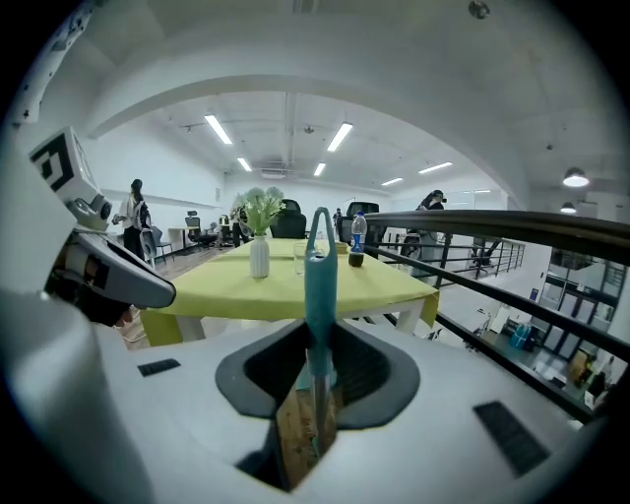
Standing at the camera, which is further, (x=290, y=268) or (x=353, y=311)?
(x=290, y=268)

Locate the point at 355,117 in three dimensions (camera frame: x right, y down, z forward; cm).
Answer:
(81.3, -294.1, 268.4)

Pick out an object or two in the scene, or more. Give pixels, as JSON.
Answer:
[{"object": "metal shaft", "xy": [320, 398]}]

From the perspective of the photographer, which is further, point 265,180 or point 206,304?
point 265,180

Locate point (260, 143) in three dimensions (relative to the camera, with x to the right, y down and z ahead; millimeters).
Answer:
(-1849, -3237, 3882)

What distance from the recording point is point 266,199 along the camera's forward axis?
1.462ft

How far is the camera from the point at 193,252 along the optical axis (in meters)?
3.595

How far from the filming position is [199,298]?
282 mm

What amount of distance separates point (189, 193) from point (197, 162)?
1030 millimetres

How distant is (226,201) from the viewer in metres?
5.515

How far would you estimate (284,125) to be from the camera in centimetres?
305.9

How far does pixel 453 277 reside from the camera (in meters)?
0.424

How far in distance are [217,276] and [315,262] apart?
17.65 inches

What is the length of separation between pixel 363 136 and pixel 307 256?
458.3 cm

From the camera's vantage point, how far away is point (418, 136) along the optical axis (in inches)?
109.76

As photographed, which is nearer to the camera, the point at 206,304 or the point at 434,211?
the point at 206,304

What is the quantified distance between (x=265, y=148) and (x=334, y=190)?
10.300ft

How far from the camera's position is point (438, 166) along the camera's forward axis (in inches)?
131.00
